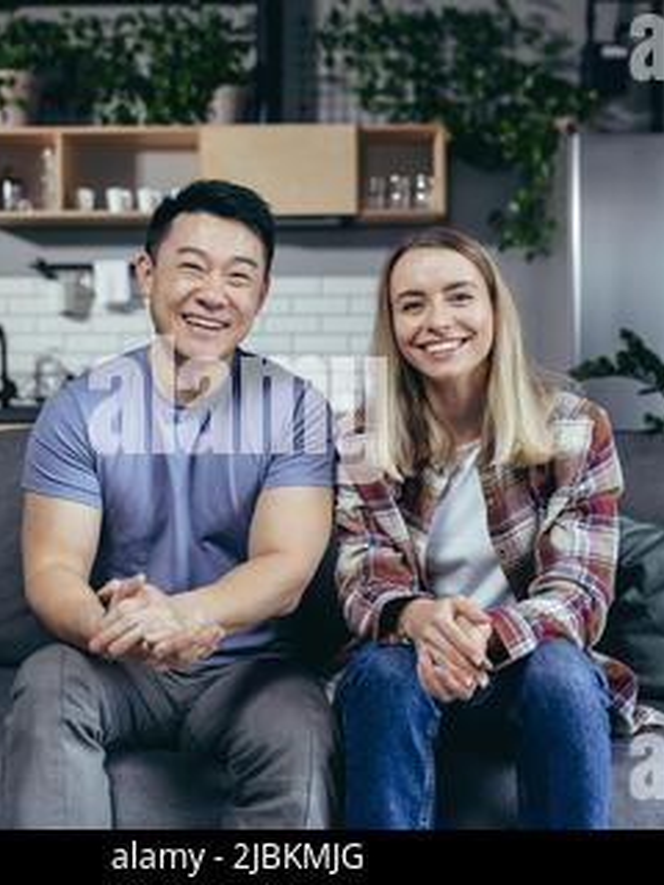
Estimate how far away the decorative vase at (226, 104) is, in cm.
476.2
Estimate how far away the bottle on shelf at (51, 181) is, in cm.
491.0
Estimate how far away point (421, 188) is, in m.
4.78
